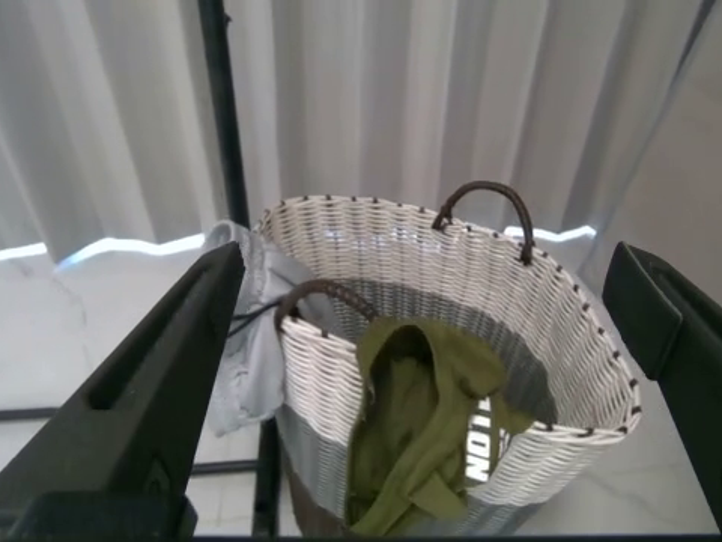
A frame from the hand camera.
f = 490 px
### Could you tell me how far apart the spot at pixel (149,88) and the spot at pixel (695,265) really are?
About 128.8 centimetres

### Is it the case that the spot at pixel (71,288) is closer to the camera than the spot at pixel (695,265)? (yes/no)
No

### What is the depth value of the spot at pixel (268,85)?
About 113.4 centimetres

